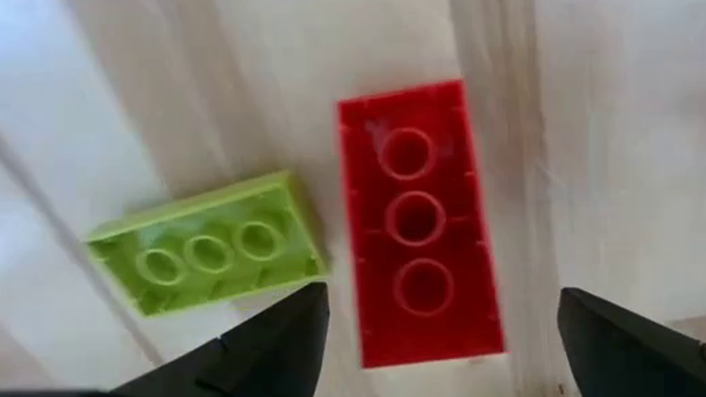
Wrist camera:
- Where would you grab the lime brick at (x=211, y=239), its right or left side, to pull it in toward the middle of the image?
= right
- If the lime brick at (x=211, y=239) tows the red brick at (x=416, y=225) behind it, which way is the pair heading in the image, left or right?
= left
